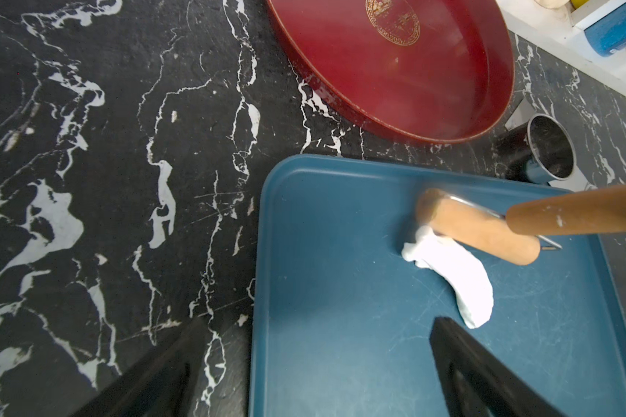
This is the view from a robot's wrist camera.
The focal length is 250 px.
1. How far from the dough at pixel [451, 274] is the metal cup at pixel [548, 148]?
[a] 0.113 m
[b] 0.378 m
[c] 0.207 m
c
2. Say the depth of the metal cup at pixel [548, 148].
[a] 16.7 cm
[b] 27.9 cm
b
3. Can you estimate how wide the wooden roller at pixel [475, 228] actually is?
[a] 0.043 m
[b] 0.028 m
b
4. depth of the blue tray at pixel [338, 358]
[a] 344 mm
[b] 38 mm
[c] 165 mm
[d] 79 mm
c
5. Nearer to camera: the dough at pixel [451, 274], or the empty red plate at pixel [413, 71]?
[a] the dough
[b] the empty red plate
a
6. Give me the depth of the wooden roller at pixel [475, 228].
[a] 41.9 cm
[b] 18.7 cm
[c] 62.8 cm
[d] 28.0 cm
b
